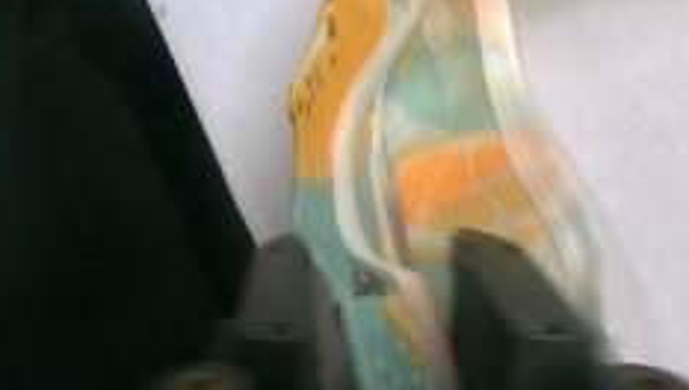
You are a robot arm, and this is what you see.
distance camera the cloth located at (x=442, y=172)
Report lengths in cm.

10.9

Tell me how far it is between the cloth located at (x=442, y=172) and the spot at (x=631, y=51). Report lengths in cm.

6.1

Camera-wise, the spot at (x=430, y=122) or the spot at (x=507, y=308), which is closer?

spot at (x=507, y=308)

